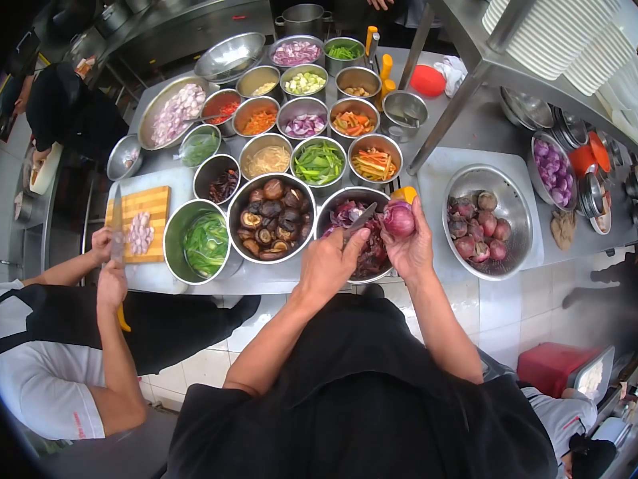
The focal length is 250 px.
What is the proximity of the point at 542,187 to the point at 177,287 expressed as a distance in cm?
104.5

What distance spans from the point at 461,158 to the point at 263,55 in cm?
64.2

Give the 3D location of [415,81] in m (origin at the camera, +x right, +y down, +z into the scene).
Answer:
(0.301, -0.509, 0.622)

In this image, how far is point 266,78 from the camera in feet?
2.02

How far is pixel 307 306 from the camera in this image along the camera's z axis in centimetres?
34.7

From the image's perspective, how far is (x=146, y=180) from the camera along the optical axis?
59.9 centimetres

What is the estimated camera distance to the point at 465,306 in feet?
4.19

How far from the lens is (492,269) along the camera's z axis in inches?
18.30

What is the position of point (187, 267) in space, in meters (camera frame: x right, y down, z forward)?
(-0.326, 0.069, 0.540)

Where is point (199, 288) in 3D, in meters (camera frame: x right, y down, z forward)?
(-0.313, 0.126, 0.574)

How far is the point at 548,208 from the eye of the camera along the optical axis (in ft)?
1.93

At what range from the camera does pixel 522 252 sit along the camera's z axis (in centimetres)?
44.0

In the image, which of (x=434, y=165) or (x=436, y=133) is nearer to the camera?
(x=436, y=133)

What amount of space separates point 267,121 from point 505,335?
1758 mm

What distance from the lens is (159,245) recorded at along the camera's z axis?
547 millimetres

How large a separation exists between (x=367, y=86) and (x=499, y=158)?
0.45 metres

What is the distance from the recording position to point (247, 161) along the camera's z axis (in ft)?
1.80

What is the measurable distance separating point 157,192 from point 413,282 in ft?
2.18

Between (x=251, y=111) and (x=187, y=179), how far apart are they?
257 millimetres
